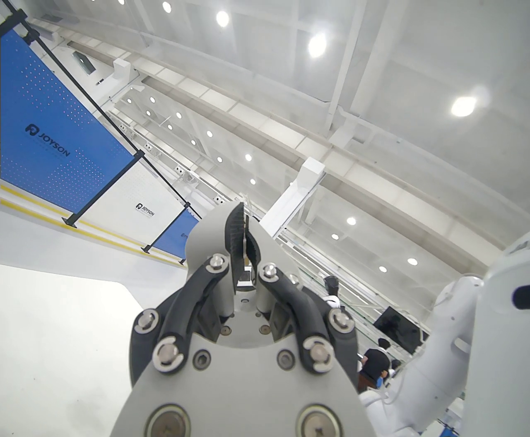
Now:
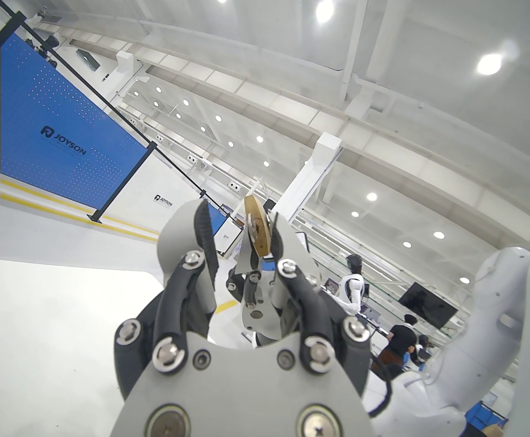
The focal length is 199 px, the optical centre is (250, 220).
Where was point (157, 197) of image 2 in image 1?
[139, 205]
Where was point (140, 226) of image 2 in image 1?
[117, 234]
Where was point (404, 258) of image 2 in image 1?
[379, 282]
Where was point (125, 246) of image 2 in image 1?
[99, 254]
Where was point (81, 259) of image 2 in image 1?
[50, 264]
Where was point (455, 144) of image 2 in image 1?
[428, 177]
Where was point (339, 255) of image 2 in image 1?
[318, 276]
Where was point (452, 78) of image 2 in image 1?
[428, 117]
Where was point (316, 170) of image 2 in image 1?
[300, 191]
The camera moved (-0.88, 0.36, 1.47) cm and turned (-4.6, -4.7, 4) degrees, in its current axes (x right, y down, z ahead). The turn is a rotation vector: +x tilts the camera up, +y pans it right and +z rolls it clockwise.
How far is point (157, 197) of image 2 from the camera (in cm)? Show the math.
Same point in image 1: (139, 205)
Lens distortion: small
Corrected for the turn = (139, 205) rotated by (4.6, 4.7, -4) degrees = (157, 197)
Parallax in x = 157 - 157 = 0 px, too small to triangulate
Depth ≈ 277.0 cm
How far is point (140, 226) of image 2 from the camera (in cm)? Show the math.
Same point in image 1: (117, 234)
Lens distortion: small
Corrected for the turn = (117, 234) rotated by (4.6, 4.7, -4) degrees = (141, 226)
Parallax in x = 141 - 140 = 1 px, too small to triangulate
Depth ≈ 285.4 cm
